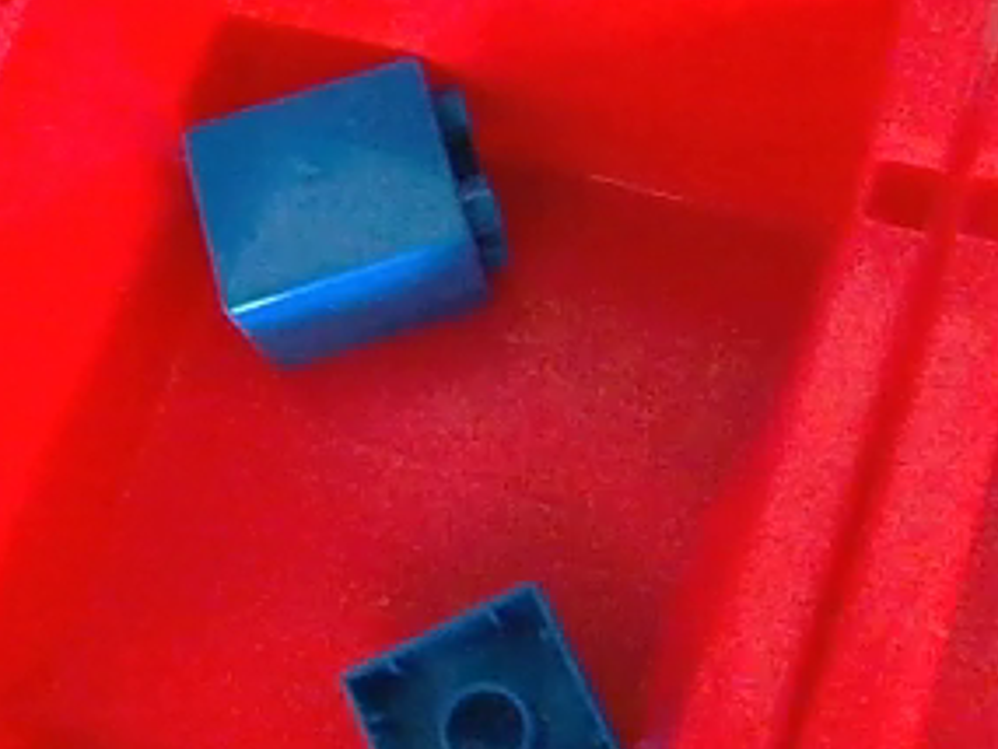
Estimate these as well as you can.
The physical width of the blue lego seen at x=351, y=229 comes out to 1.8 inches.
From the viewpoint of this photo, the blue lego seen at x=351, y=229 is 8.0 inches away.
